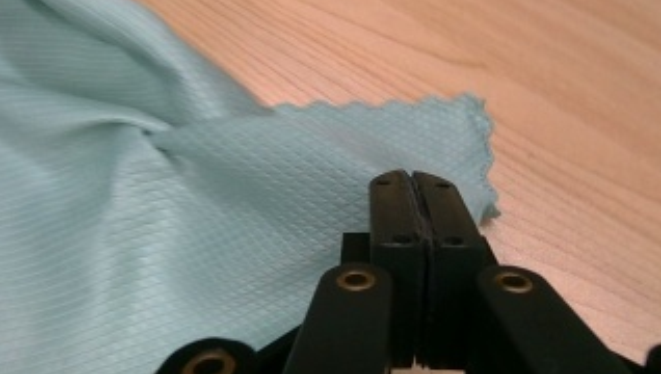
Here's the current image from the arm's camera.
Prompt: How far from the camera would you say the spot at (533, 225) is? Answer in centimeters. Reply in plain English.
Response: It's about 15.3 cm away.

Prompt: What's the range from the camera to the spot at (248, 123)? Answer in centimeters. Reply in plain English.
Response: Looks like 13.4 cm.

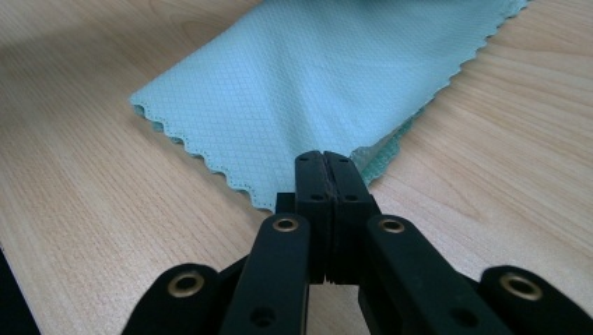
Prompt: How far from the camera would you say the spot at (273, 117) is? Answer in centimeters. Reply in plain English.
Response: It's about 12.0 cm away.

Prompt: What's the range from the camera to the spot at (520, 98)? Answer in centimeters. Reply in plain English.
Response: Looks like 14.9 cm.

